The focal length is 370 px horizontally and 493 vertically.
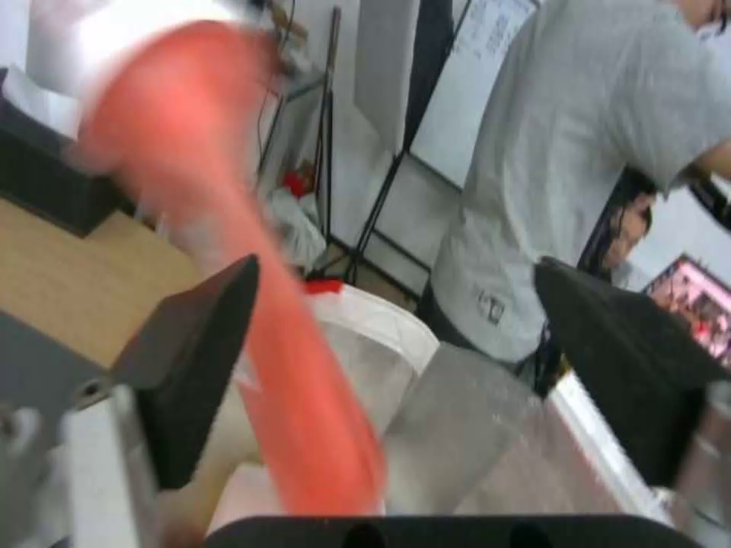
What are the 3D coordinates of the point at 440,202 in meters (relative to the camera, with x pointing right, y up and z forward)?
(0.552, 0.399, 2.762)

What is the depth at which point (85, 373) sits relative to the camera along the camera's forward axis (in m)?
0.44

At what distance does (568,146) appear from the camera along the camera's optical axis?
0.74 meters

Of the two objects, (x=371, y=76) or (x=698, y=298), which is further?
(x=371, y=76)

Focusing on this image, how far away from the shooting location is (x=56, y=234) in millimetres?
558

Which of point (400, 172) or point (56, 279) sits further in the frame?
point (400, 172)

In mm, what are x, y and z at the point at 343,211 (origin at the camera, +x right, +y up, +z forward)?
(-175, 362, 2873)

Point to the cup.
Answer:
(229, 229)

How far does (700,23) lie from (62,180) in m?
1.16

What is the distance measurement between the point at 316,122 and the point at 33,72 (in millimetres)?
2186

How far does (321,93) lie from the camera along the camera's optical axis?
2.58m

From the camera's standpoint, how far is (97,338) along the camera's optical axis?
0.48 meters

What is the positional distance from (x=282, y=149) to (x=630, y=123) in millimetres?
1686

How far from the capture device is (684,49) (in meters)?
0.59

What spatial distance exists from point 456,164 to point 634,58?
176.5cm

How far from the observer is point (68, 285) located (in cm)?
50.9

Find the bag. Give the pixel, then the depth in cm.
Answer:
[297,228], 194.4 cm

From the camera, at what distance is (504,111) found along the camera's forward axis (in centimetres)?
84.8

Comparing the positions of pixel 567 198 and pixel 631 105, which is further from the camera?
pixel 567 198
